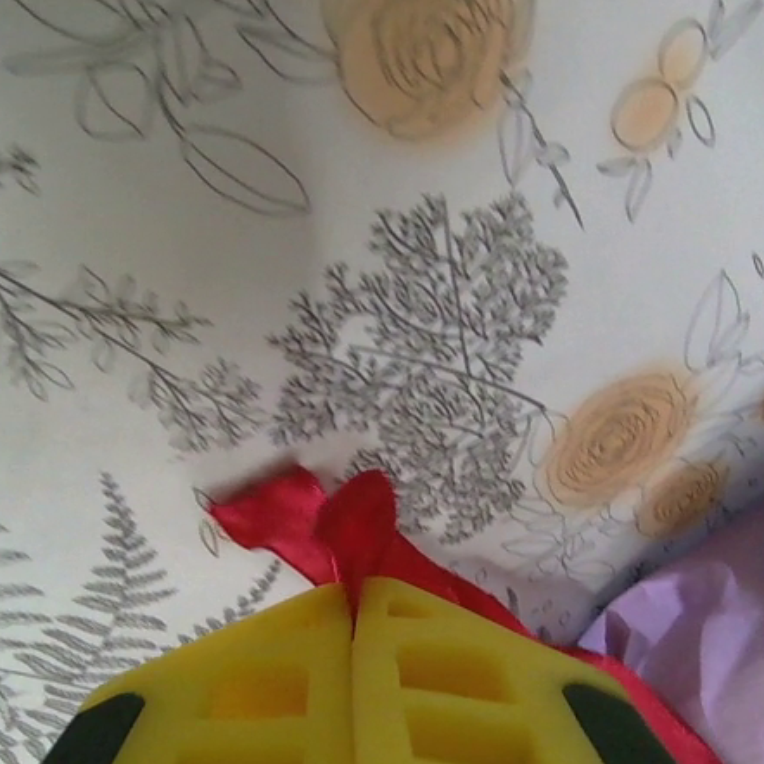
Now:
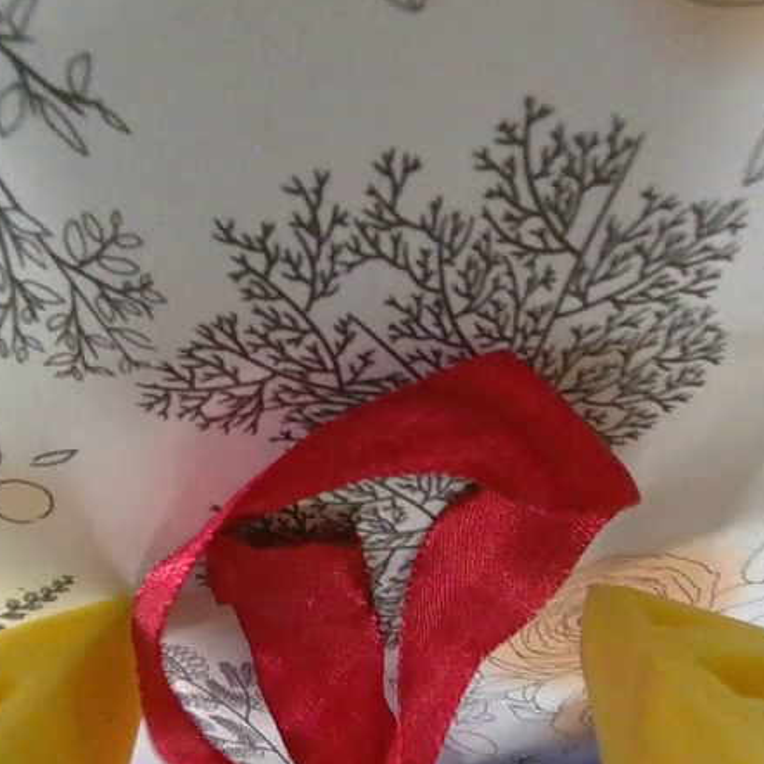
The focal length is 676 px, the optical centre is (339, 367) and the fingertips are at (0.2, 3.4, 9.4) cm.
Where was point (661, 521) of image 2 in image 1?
[604, 362]
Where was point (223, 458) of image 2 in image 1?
[327, 449]
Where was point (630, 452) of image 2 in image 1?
[552, 335]
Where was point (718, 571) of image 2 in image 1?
[669, 373]
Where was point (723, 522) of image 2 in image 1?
[646, 343]
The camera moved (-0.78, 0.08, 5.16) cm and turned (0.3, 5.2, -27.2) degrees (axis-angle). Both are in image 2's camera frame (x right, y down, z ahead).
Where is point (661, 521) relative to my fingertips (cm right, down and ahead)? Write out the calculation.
Same point in image 1: (604, 362)
Lens distortion: small
Corrected for the turn = (604, 362) rotated by (-0.3, -5.2, 27.2) degrees = (511, 470)
Shift in x = 511 - 661 = -150 px
Pixels from centre = 511 - 339 = 172 px
Depth = (focal length * move right - pixels from centre * move ahead) / shift = (676 * (-0.78) - 172 * 5.16) / (-150) = (-527.28 - 887.52) / (-150) = -1414.8 / (-150) = 9.4 cm
Right of the camera = (x - centre x) * depth / focal length = (661 - 339) * 9.4 / 676 = 4.5 cm
Down from the camera = (y - centre y) * depth / focal length = (521 - 367) * 9.4 / 676 = 2.1 cm
Offset = (right, down, depth) - fingertips = (4.5, 2.1, 9.4) - (0.2, 3.4, 9.4) = (4.3, -1.3, 0.0) cm
If I closed now, would that point be between the fingertips? maybe
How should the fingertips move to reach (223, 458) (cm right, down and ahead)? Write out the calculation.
Same point in image 1: (327, 449)
Lens distortion: small
Corrected for the turn = (327, 449) rotated by (-0.3, -5.2, 27.2) degrees = (230, 424)
Shift in y = 424 - 458 = -34 px
Pixels from centre = 424 - 367 = 57 px
Depth = (focal length * move down - pixels from centre * move ahead) / shift = (676 * 0.08 - 57 * 5.16) / (-34) = (54.08 - 294.12) / (-34) = -240.04 / (-34) = 7.1 cm
Right of the camera = (x - centre x) * depth / focal length = (223 - 339) * 7.1 / 676 = -1.2 cm
Down from the camera = (y - centre y) * depth / focal length = (458 - 367) * 7.1 / 676 = 1.0 cm
Offset = (right, down, depth) - fingertips = (-1.2, 1.0, 7.1) - (0.2, 3.4, 9.4) = (-1.4, -2.4, -2.3) cm
If I closed now, would that point be between the fingertips? no
